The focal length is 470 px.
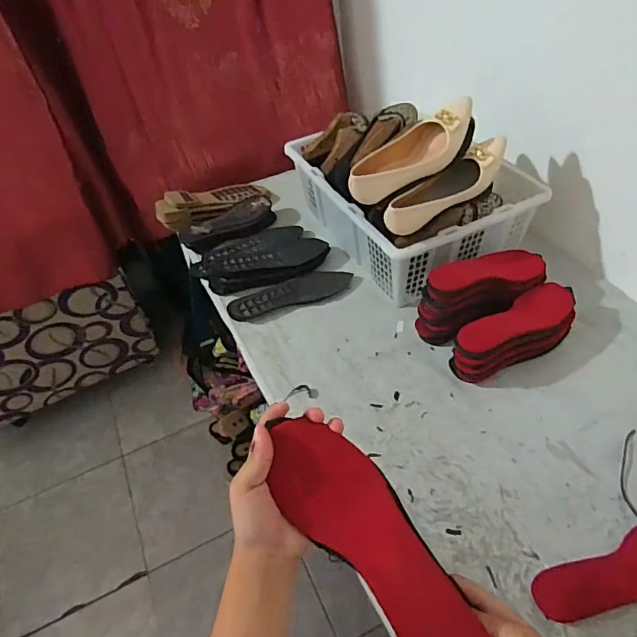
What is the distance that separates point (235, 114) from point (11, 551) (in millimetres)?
1449

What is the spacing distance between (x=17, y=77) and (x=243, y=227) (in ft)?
1.955

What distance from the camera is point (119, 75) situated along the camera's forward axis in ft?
3.918

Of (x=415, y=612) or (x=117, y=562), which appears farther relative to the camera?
(x=117, y=562)

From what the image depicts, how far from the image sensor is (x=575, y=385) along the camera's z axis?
0.766 meters

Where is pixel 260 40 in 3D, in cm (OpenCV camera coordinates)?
(-15.8, -75.7, 127.5)

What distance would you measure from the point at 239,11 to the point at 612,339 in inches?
46.30

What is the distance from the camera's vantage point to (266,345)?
2.821 feet

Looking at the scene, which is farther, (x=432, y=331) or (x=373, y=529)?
(x=432, y=331)

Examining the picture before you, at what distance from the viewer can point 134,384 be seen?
5.606ft

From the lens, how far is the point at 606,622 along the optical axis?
0.530 m

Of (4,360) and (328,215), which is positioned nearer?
(328,215)

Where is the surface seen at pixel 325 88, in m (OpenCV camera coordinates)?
(0.022, -0.682, 1.387)

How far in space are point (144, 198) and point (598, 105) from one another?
3.880 ft

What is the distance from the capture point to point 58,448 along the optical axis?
64.10 inches

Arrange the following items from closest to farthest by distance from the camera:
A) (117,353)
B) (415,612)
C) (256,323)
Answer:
1. (415,612)
2. (256,323)
3. (117,353)

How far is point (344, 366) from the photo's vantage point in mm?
821

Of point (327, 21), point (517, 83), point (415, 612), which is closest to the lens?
point (415, 612)

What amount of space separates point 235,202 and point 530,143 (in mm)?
671

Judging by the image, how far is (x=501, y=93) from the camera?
1058 mm

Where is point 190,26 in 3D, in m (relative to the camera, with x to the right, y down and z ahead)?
(-0.325, -0.740, 1.185)

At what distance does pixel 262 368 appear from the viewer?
823 millimetres

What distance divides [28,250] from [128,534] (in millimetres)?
898
